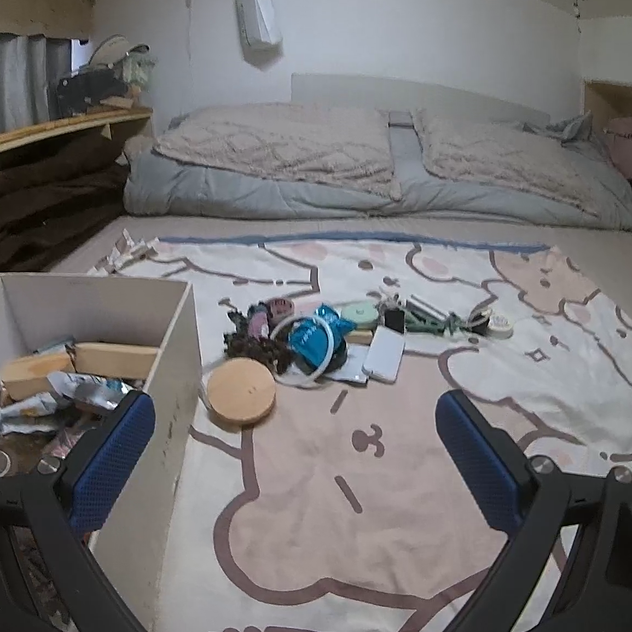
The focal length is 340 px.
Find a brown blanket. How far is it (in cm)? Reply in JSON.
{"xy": [23, 217], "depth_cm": 45.3}
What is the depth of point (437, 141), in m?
0.90
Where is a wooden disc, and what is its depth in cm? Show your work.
Position in the image: (242, 387)
Opposite edges: (207, 391), (275, 391)
Apparent size = 275 - 207 = 68 px
Physical size ≈ 6.5 cm
Depth = focal length × physical size / apparent size = 340 × 6.5 / 68 = 32.5 cm
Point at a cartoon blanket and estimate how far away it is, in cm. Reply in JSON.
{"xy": [333, 516], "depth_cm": 21.1}
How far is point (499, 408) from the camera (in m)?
0.28
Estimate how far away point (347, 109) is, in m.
1.02
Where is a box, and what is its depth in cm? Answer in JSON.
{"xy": [20, 313], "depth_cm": 30.9}
